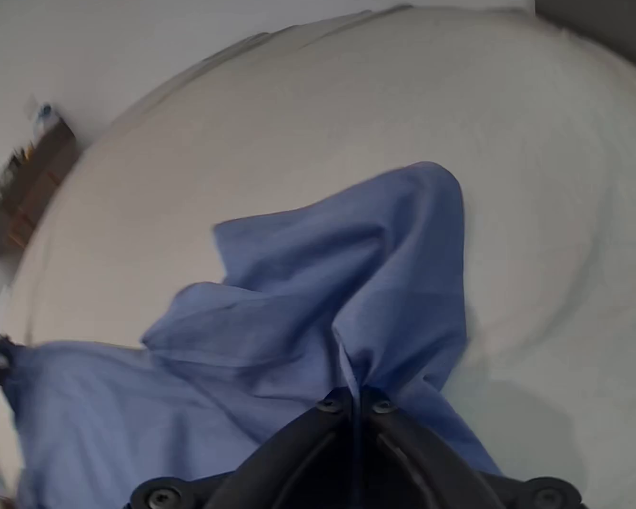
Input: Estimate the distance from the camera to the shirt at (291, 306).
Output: That's 5.7in.
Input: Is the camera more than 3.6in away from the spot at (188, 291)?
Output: yes
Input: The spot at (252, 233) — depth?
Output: Looks like 7.4in.
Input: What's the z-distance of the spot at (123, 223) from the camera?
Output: 11.6in.
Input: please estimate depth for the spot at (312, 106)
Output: Close to 11.3in.
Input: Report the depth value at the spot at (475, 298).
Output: Close to 4.8in.
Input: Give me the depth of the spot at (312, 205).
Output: That's 7.4in.
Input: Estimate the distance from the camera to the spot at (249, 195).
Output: It's 8.8in away.
